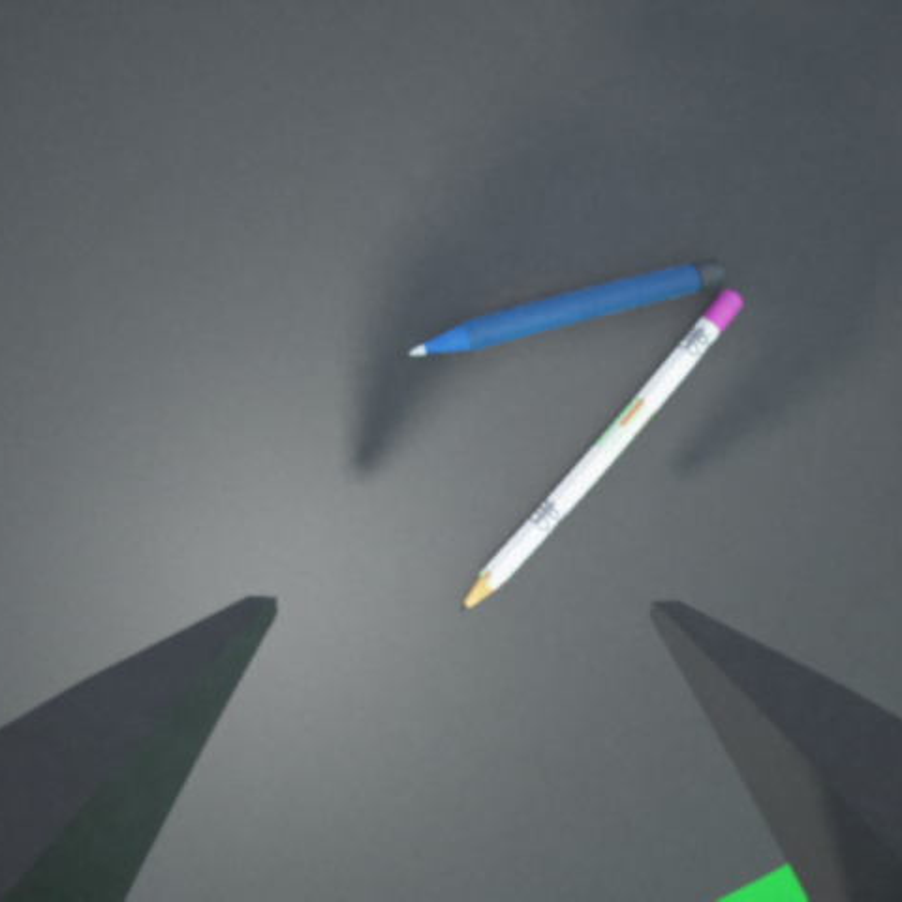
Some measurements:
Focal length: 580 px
From the fingertips, how far forward (along the gripper axis) is the pen at pixel 577,307? (in mm) Roughly is fine. Answer: approx. 42 millimeters
If the gripper moves 27 millimeters in the direction it points, is it still short of the pencil at pixel 607,446, or not? Answer: yes
Does the pen at pixel 577,307 lie left or right of the jaws? Answer: right
Camera view: the pencil at pixel 607,446 left or right of the gripper? Answer: right
How far laterally do the gripper fingers have to travel to be aligned with the spot at 205,94? (in mm) Roughly is fine. Answer: left by 88 millimeters
Align with the spot at 698,32: left or right? Answer: right
Checking alignment with the spot at 222,748: does the arm go left or right? Answer: left
Up or down from the gripper's aim in the wrist cam: how far to the pen at pixel 577,307? (in mm) Roughly is fine. Answer: up by 76 millimeters
